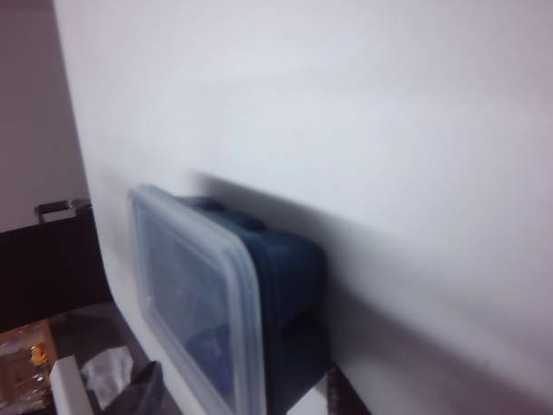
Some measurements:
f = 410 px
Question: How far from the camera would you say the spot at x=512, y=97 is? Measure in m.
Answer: It's 0.080 m away.

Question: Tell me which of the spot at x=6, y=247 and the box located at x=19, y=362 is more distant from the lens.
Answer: Farther: the box located at x=19, y=362

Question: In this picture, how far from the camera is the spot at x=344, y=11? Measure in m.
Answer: About 0.111 m from the camera.

